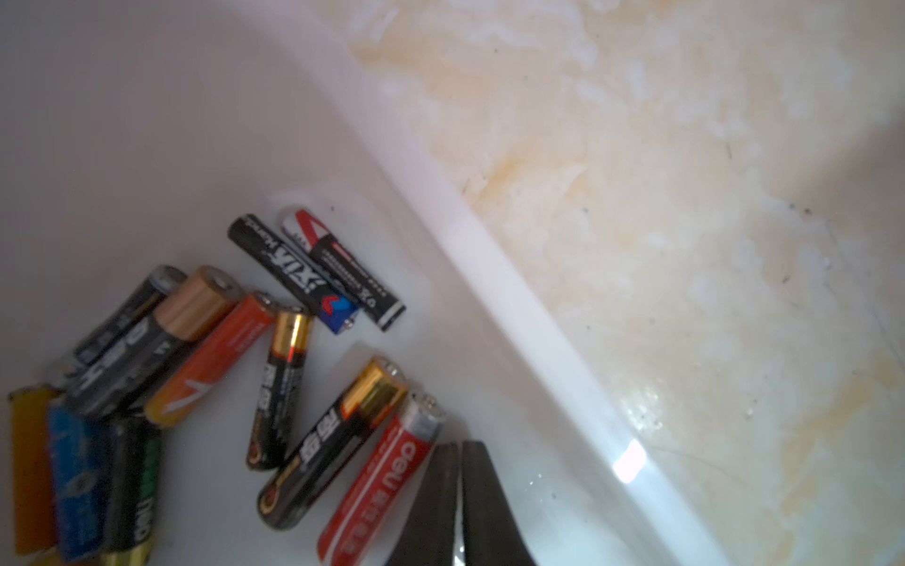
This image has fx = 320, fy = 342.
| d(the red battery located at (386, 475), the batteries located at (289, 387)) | 3.6 cm |
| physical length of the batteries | 4.5 cm |
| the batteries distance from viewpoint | 9.2 cm |
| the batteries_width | 1.1 cm |
